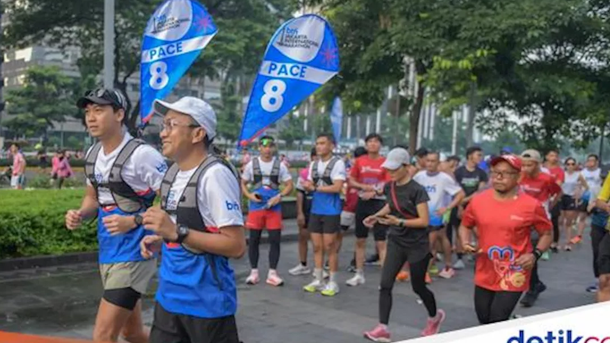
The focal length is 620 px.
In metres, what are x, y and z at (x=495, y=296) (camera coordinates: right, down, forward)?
(1.35, 0.88, 4.41)

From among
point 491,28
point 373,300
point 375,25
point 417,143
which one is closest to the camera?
point 373,300

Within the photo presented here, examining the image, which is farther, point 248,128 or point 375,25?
point 375,25

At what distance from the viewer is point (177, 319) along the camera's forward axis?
3.08 metres

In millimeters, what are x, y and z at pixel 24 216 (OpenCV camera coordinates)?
(-3762, 605, 8258)

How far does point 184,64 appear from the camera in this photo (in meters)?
8.11

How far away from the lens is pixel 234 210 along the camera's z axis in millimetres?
2989

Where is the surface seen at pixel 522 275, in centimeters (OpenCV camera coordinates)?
(151, 73, 434)

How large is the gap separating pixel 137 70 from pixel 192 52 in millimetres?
17563

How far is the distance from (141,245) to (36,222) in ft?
19.1

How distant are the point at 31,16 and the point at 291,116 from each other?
35385mm

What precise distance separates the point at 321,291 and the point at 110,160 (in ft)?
13.5

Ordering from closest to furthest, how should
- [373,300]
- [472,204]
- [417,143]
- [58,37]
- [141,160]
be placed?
[141,160]
[472,204]
[373,300]
[417,143]
[58,37]

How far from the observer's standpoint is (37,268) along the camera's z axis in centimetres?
821

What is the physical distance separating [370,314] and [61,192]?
7.16 m

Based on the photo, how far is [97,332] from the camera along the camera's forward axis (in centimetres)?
362

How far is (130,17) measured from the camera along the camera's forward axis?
20300mm

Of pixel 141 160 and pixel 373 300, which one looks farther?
pixel 373 300

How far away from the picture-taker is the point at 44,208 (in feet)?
28.9

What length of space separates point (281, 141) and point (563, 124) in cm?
5606

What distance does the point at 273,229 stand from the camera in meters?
7.86

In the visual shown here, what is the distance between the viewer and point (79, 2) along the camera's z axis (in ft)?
65.4

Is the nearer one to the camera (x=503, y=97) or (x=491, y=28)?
(x=491, y=28)
